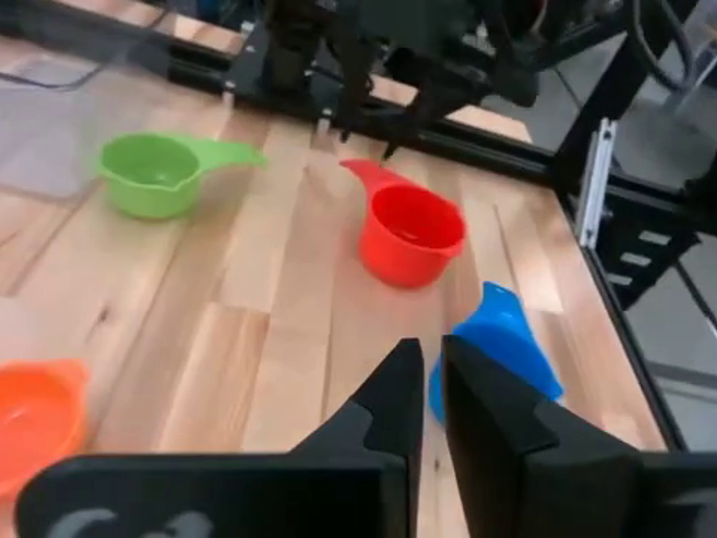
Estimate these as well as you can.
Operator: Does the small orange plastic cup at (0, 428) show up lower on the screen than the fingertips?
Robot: yes
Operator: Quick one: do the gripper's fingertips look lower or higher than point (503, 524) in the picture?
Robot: higher
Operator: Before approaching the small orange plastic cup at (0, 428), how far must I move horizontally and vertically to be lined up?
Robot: 20.2 centimetres to the left, then 9.8 centimetres down
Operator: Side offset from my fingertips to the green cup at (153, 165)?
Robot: 20.2 centimetres to the left
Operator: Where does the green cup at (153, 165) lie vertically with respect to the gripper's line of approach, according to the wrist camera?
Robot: 0.5 centimetres up
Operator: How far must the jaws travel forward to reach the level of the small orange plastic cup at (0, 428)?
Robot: 10.0 centimetres
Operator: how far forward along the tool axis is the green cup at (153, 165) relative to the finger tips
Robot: 30.5 centimetres
